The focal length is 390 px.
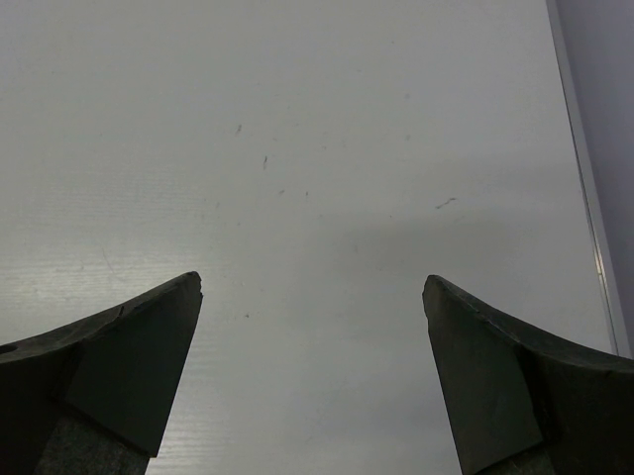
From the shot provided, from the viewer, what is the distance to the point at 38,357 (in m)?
0.070

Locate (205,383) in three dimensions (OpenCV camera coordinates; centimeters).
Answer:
(-8.5, 10.5, 27.6)

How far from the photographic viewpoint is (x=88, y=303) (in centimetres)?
28.3

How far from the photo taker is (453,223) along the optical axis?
0.313 meters

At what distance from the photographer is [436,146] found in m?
0.328

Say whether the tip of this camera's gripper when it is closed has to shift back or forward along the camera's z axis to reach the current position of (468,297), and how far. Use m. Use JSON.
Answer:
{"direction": "back", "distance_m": 0.031}

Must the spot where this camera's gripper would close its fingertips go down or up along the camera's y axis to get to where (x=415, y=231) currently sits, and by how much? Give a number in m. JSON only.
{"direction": "up", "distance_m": 0.022}

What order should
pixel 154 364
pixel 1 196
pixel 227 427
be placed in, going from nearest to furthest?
1. pixel 154 364
2. pixel 227 427
3. pixel 1 196

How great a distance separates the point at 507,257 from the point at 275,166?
0.200m

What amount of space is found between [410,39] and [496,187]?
155 millimetres

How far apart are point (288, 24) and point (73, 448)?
356 mm

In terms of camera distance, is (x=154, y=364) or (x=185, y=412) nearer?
(x=154, y=364)

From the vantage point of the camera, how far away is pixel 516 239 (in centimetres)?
31.4

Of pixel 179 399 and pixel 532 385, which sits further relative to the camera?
pixel 179 399

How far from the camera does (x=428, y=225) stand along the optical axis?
0.312m

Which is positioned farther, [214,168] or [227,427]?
[214,168]

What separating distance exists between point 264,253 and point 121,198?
0.120m

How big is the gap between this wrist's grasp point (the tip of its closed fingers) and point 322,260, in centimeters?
15.1

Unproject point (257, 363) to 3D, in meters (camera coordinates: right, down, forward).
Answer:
(-0.049, 0.093, 0.281)

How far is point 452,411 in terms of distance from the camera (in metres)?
0.116

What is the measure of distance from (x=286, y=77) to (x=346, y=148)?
0.082 m

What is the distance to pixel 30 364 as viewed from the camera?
6.6cm

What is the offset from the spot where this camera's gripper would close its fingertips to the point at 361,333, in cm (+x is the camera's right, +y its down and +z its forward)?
(3.2, 5.5, 14.0)

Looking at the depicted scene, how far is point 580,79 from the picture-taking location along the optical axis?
38.6cm

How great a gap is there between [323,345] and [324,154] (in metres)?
0.151

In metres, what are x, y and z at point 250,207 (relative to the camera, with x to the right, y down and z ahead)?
(-0.059, -0.022, 0.306)

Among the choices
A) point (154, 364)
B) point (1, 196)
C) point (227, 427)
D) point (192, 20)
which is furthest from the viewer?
point (192, 20)
